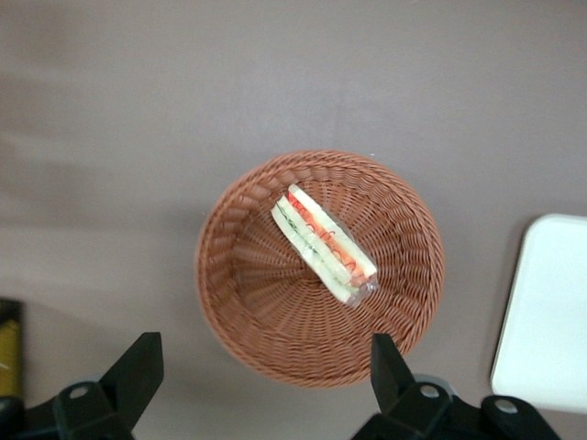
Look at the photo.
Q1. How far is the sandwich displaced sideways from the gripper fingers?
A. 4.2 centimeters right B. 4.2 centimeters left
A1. A. 4.2 centimeters right

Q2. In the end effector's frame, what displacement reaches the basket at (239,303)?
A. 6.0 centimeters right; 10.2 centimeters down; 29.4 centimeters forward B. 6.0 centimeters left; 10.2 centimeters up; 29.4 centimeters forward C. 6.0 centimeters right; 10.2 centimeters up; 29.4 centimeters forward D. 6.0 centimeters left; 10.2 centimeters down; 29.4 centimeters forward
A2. D. 6.0 centimeters left; 10.2 centimeters down; 29.4 centimeters forward

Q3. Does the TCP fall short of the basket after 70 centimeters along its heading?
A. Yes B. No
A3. B. No

